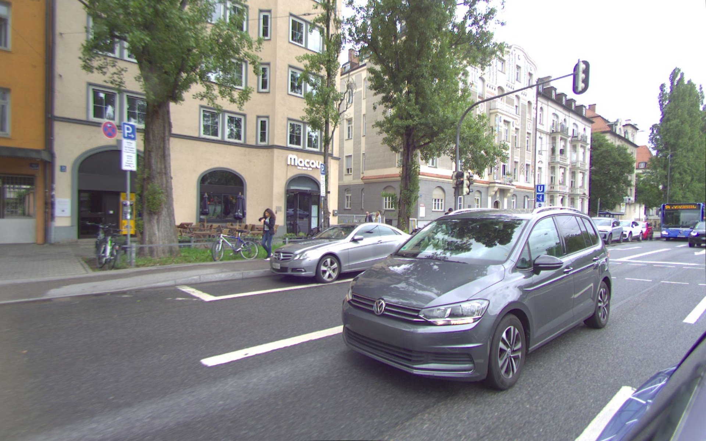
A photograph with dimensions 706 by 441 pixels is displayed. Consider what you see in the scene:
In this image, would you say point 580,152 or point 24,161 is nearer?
point 24,161

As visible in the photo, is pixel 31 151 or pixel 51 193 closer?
pixel 31 151

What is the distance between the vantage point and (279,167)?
69.4 feet

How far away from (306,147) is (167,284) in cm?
1550

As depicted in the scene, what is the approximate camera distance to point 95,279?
8.02 meters

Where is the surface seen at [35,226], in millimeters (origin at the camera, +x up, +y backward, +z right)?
(-421, -15324, -13147)

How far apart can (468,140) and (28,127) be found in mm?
17792

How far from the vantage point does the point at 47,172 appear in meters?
15.3

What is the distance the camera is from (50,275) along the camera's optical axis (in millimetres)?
8324

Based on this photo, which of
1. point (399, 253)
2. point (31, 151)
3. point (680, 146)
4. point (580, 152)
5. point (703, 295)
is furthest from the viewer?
point (680, 146)

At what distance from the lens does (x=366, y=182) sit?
118 feet

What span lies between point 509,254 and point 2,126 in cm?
1972

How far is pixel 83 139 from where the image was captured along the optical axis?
16.1m

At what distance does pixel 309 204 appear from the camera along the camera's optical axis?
73.8 feet

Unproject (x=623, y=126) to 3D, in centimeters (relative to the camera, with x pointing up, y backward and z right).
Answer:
(1663, -6993, 5279)

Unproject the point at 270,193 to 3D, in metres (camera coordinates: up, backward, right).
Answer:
(1.25, -21.11, -4.53)

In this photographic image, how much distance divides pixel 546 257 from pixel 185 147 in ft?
61.4

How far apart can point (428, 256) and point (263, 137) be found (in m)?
19.0

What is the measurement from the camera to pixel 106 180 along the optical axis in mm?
16681

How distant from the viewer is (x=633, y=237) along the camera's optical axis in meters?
26.1

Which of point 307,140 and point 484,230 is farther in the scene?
point 307,140

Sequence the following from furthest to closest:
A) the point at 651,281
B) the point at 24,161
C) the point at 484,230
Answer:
1. the point at 24,161
2. the point at 651,281
3. the point at 484,230

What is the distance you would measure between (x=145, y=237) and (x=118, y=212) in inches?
313
